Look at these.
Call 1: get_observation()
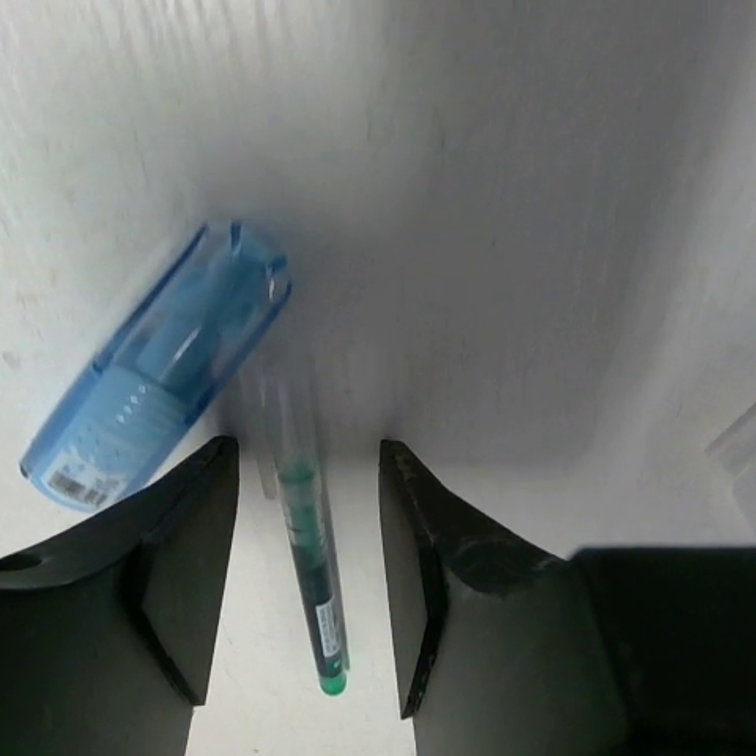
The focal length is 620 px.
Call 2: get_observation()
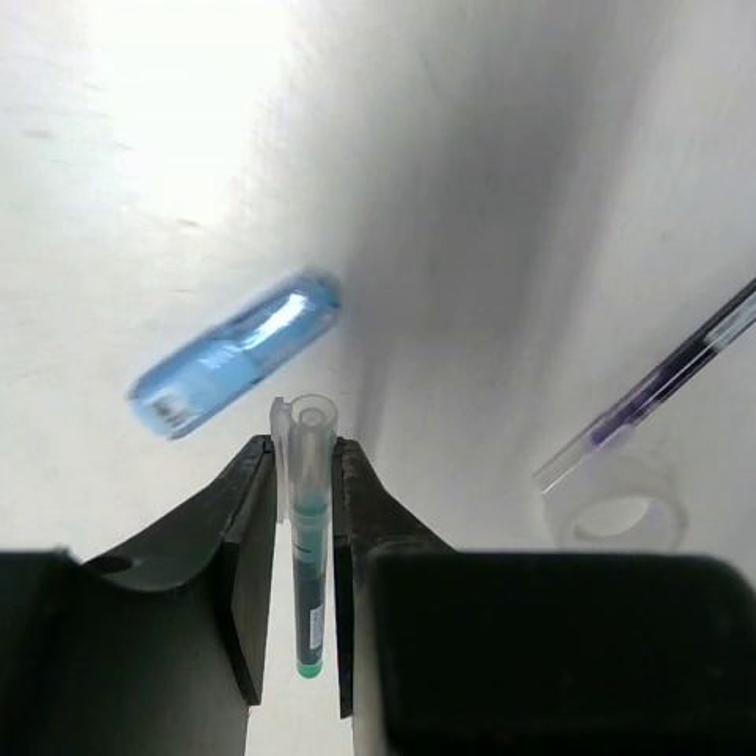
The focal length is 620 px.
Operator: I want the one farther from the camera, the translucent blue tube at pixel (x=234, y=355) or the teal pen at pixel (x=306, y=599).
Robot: the translucent blue tube
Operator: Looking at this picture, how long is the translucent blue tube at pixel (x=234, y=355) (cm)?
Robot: 8.7 cm
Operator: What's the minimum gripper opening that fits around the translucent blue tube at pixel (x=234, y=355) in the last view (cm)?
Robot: 2.5 cm
